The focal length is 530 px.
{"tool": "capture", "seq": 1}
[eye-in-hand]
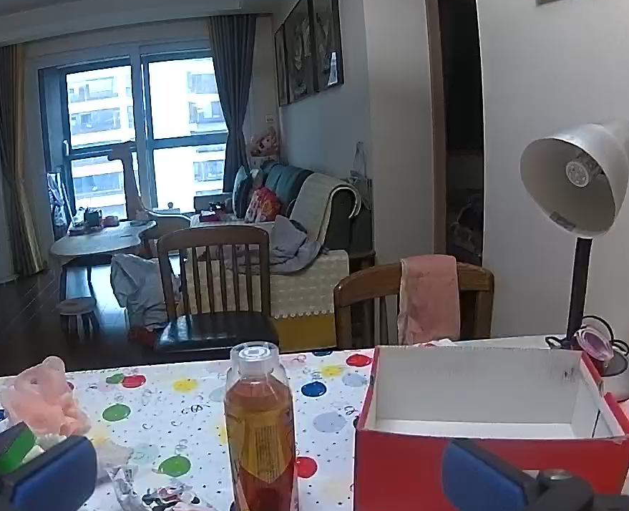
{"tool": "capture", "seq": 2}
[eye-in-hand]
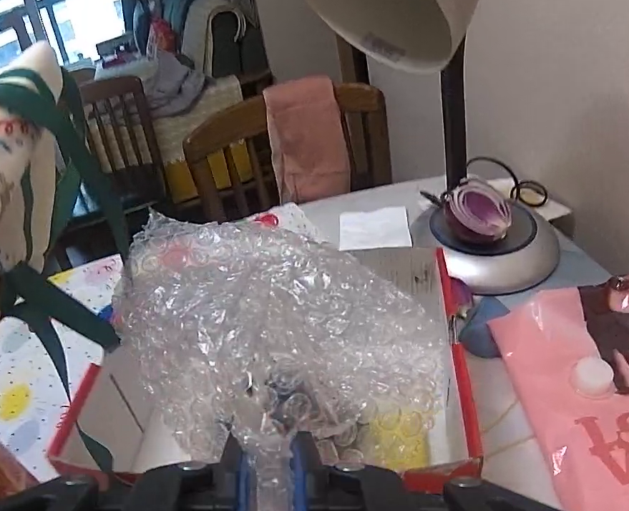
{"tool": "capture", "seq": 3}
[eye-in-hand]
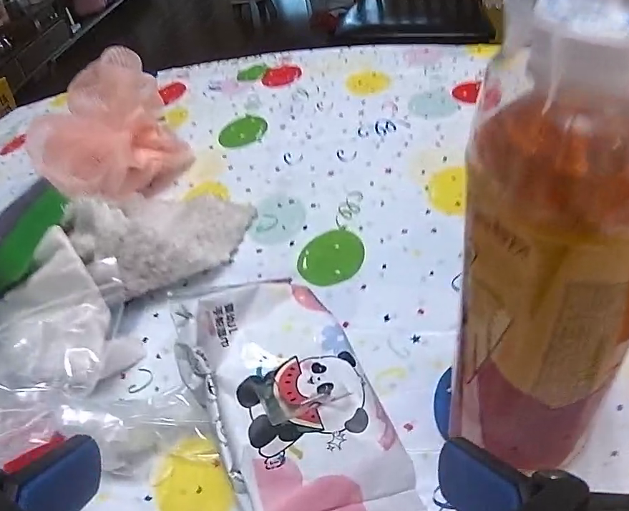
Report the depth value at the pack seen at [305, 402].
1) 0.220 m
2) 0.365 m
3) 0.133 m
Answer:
1
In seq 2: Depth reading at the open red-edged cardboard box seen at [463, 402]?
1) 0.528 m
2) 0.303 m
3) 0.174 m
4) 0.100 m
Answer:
2
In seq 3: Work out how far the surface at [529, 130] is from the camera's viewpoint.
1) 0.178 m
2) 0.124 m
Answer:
2
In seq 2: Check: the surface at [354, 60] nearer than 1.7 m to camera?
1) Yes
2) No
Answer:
2
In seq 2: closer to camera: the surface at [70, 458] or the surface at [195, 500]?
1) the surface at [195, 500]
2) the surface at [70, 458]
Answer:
1
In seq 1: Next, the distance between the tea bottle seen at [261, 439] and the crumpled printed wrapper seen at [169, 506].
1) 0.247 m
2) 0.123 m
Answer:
2
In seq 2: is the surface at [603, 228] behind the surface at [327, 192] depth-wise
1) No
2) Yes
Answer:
1
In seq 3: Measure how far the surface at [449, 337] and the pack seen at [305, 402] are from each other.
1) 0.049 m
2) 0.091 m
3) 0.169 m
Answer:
2
